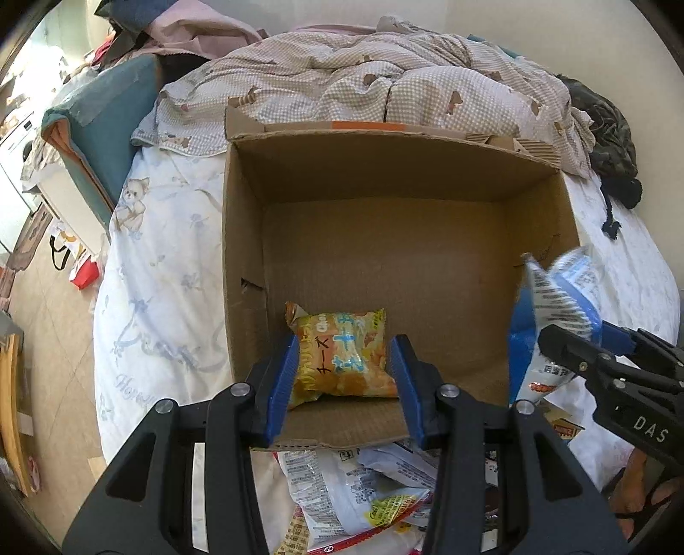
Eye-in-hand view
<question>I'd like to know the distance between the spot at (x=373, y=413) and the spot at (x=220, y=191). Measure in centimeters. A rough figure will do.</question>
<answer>The direct distance between the spot at (x=373, y=413) and the spot at (x=220, y=191) works out to 34 centimeters.</answer>
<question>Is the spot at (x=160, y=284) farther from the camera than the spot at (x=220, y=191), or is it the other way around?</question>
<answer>Comparing the spot at (x=160, y=284) with the spot at (x=220, y=191), the object at greater depth is the spot at (x=220, y=191).</answer>
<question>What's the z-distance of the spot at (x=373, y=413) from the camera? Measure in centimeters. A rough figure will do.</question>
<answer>The camera depth at the spot at (x=373, y=413) is 16 centimeters.</answer>
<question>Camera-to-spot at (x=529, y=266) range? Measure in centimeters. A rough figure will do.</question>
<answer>The z-distance from the camera to the spot at (x=529, y=266) is 12 centimeters.</answer>
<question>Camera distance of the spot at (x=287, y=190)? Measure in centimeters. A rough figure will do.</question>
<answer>The spot at (x=287, y=190) appears at a camera distance of 21 centimeters.</answer>
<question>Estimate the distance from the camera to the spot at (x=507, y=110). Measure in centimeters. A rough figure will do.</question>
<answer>From the lens, the spot at (x=507, y=110) is about 31 centimeters away.</answer>
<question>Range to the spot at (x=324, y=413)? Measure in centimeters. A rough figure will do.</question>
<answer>Along the camera's viewing axis, the spot at (x=324, y=413) is 16 centimeters out.</answer>
